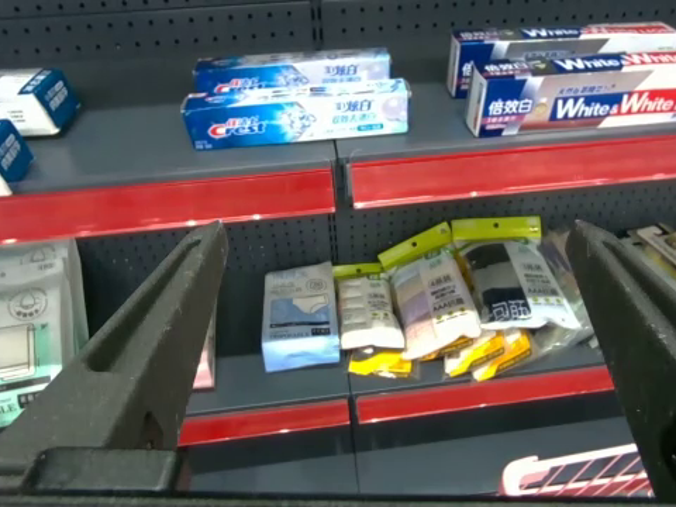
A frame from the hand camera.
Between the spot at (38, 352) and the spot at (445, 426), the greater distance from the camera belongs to the spot at (445, 426).
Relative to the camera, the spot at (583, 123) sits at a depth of 425 mm.
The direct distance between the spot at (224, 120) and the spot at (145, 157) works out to 80 mm.
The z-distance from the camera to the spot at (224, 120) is 414 mm.
